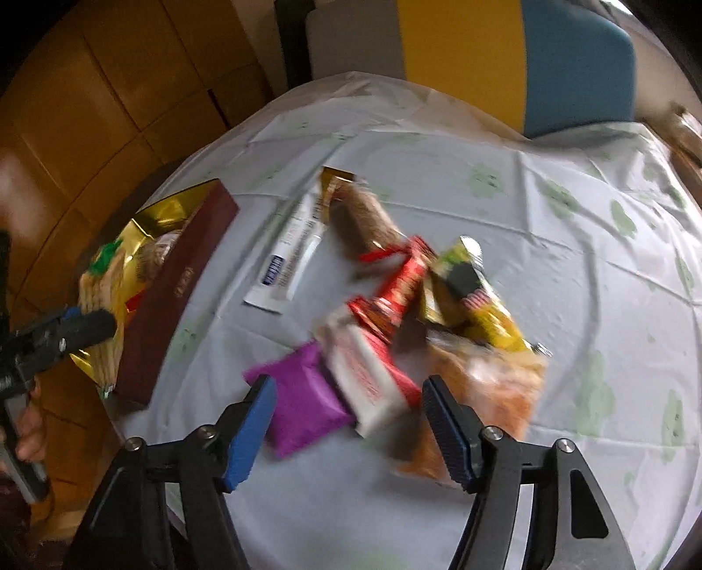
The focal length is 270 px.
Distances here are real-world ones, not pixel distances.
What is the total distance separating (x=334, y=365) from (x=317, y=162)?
0.289 m

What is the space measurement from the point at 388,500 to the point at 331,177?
0.940ft

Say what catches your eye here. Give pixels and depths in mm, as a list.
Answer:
- red wrapper [399, 281]: 187 mm
- white sachet [290, 263]: 241 mm
- orange bag [483, 382]: 124 mm
- pale tablecloth [527, 219]: 213 mm
- purple packet [307, 395]: 155 mm
- brown bar [364, 219]: 221 mm

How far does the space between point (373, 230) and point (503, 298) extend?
4.64 inches

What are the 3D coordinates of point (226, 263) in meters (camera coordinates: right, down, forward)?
(-0.133, -0.046, 0.270)

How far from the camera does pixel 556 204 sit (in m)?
0.213

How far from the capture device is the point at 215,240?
0.285 metres

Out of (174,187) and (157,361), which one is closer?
(157,361)

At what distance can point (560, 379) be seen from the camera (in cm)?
14.2

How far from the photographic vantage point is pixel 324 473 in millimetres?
148

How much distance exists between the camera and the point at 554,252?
0.189 m

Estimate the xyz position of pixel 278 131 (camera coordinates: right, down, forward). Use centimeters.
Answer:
(-14.1, -35.6, 45.3)

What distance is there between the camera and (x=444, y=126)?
56.0 centimetres

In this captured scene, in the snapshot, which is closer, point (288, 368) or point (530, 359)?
point (530, 359)

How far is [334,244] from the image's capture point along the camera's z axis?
0.799ft

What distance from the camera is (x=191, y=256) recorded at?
252 mm

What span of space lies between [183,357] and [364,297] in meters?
0.181

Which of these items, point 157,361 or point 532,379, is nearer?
point 532,379
